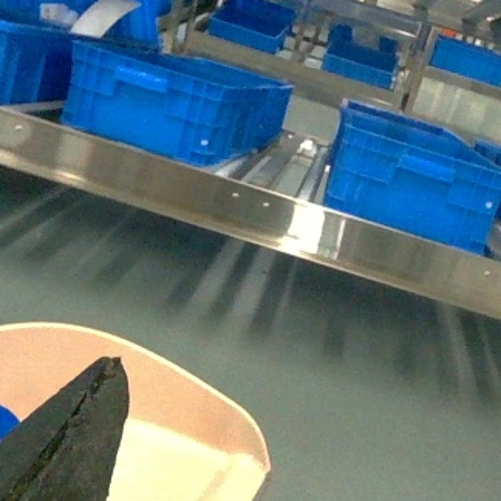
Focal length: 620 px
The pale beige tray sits 23 centimetres from the gripper's fingertips.
